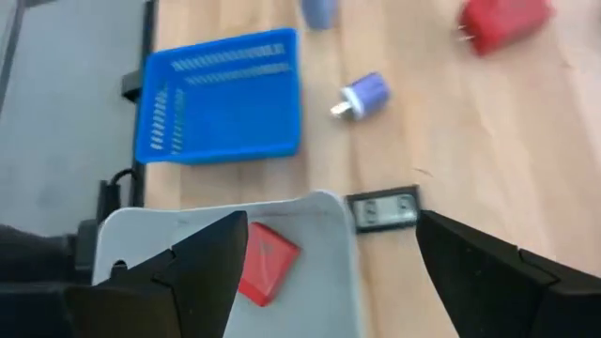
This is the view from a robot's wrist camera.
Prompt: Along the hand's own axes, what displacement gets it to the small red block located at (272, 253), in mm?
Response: 35 mm left, 97 mm down, 115 mm forward.

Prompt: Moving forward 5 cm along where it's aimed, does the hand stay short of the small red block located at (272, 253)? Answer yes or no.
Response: yes

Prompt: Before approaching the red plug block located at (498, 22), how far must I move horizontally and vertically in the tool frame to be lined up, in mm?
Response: 155 mm right, 84 mm up.

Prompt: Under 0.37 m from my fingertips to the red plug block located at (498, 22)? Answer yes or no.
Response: yes

